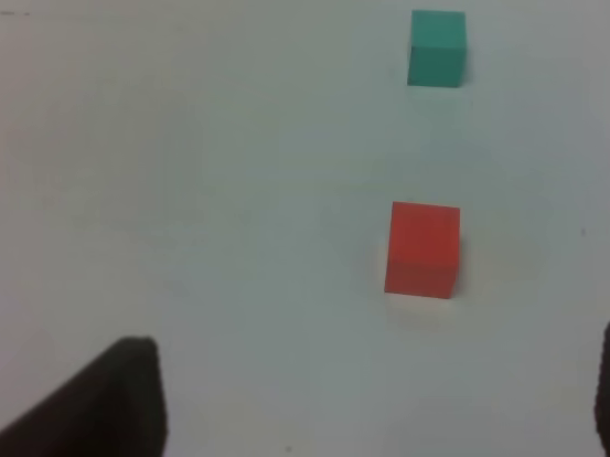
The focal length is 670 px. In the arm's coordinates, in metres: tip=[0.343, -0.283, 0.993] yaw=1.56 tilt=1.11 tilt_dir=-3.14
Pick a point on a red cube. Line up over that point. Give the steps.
Red cube: at (423, 247)
Spot straight below the gripper: below the picture
Gap right in the picture ≈ 0.041 m
Gap up in the picture ≈ 0.167 m
Picture right, in the arm's axes = (cos(yaw), sin(yaw)) = (cos(1.56), sin(1.56)) = (0.011, 1.000)
Picture up, in the arm's axes = (-sin(yaw), cos(yaw)) = (-1.000, 0.011)
Move = gap right × picture right + gap up × picture up = 0.041 × (0.011, 1.000) + 0.167 × (-1.000, 0.011) = (-0.167, 0.043) m
Target = tip + move = (0.343, -0.283) + (-0.167, 0.043) = (0.176, -0.240) m
Distance to move = √((-0.167)² + 0.043²) = 0.172 m
Lined up already (within 0.02 m)? 0.172 ≥ 0.02, so no
